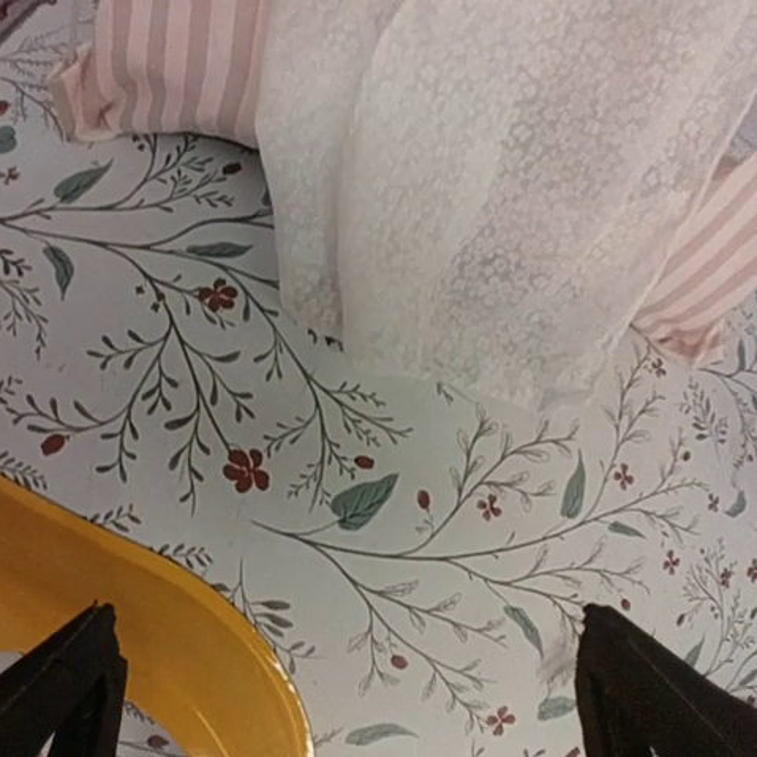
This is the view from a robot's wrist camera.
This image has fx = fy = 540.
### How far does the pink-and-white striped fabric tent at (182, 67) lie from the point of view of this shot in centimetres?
18.4 centimeters.

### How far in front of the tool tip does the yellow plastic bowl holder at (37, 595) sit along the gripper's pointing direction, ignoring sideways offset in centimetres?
3.7 centimeters.

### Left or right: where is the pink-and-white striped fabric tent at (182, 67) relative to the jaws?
Left.

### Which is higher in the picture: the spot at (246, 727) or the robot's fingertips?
The robot's fingertips.

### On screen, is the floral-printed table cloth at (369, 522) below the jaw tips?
No.

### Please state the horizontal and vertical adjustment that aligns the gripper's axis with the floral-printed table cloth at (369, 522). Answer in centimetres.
0.8 centimeters to the right / 6.3 centimeters down.

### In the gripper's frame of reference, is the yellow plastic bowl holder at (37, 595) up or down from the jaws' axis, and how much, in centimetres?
4.1 centimeters down.

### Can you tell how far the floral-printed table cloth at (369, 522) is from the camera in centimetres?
21.7 centimeters.

